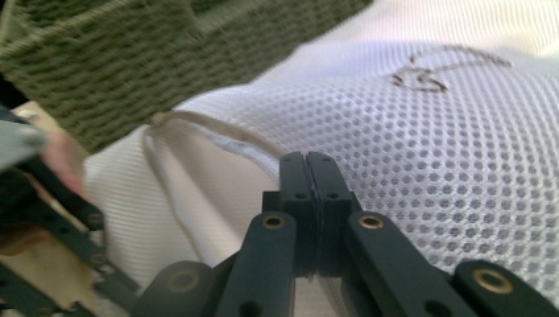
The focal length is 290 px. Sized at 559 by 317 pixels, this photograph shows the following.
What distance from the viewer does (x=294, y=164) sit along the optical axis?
95mm

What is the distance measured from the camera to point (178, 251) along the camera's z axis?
0.567 feet

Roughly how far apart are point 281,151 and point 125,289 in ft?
0.41

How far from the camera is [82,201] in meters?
0.16

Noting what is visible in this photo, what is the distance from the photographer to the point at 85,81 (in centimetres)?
23.9

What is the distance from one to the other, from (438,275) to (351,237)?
0.02m

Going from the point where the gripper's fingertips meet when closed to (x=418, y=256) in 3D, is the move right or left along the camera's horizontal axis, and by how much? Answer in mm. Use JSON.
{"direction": "right", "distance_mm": 19}

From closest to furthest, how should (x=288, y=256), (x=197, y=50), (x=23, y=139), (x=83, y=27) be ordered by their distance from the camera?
1. (x=288, y=256)
2. (x=23, y=139)
3. (x=83, y=27)
4. (x=197, y=50)

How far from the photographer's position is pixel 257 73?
323 millimetres

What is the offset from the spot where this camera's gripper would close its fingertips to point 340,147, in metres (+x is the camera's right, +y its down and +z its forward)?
(0.016, -0.011, 0.005)

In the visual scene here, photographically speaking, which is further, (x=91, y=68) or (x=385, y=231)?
(x=91, y=68)

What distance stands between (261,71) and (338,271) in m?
0.28

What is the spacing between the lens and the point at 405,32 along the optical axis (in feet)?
0.99

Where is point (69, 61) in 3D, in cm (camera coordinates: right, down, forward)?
(-16.7, -7.7, 22.6)

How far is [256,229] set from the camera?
0.07m

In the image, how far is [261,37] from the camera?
0.31 meters

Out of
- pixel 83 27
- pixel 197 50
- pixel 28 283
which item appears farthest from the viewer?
pixel 197 50

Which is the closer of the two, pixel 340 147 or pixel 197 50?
pixel 340 147

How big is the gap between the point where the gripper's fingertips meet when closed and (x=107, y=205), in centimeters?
14.2

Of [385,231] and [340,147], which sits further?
[340,147]

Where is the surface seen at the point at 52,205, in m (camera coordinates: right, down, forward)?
(-0.122, 0.026, 0.153)

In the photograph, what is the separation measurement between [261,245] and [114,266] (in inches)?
5.59

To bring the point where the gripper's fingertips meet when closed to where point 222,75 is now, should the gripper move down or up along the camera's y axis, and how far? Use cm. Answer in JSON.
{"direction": "up", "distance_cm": 9.3}

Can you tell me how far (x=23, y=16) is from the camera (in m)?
0.35

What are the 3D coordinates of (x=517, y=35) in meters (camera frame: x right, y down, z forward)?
(0.216, -0.111, 0.258)

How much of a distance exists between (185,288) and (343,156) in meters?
0.08

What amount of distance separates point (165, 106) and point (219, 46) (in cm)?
8.0
